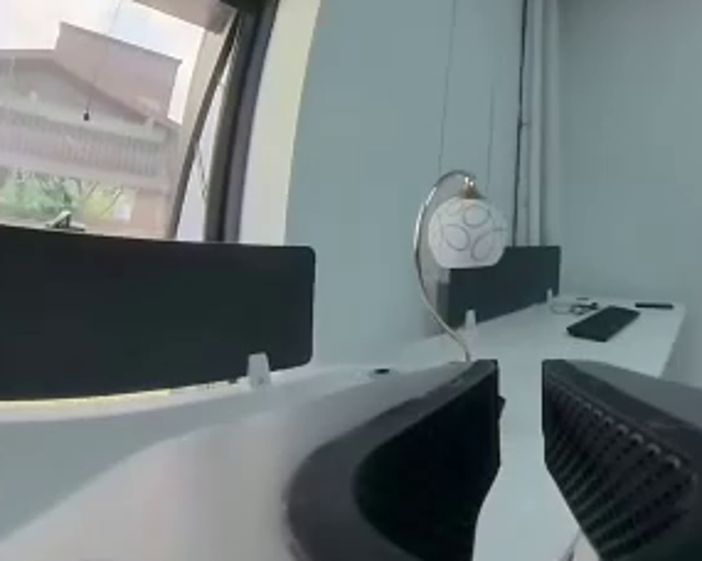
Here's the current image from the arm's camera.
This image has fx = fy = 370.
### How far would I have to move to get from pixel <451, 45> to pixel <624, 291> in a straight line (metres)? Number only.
1.34

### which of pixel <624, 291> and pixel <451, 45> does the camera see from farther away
pixel <624, 291>

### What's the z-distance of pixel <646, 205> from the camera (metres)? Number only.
1.27

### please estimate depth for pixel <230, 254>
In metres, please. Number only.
0.67

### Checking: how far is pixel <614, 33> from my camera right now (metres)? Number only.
1.23

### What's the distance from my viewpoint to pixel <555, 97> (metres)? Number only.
1.40

